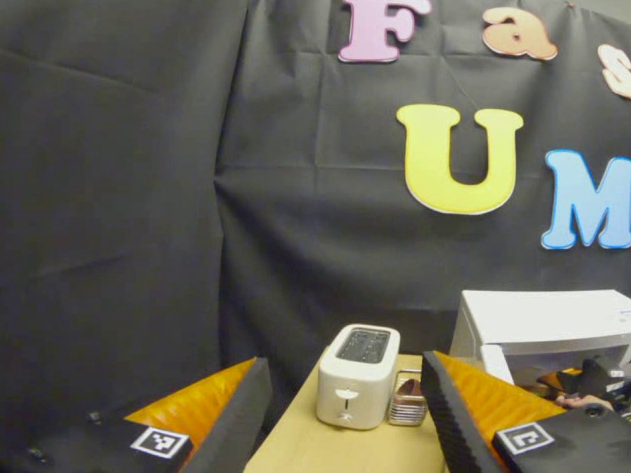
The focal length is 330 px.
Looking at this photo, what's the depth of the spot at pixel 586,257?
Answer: In camera coordinates, the spot at pixel 586,257 has a depth of 69.7 cm.
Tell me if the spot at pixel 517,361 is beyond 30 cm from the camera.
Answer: Yep
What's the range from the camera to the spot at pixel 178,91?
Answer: The depth of the spot at pixel 178,91 is 67.3 cm.
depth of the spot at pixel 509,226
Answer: In camera coordinates, the spot at pixel 509,226 has a depth of 75.3 cm.
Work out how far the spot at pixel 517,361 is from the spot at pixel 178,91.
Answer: A string stretched from the spot at pixel 517,361 to the spot at pixel 178,91 would measure 105.4 cm.
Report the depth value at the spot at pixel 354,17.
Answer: Measured from the camera, the spot at pixel 354,17 is 80.6 cm away.
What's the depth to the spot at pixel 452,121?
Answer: Measured from the camera, the spot at pixel 452,121 is 76.3 cm away.
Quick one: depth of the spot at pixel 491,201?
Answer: Relative to the camera, the spot at pixel 491,201 sits at a depth of 75.4 cm.
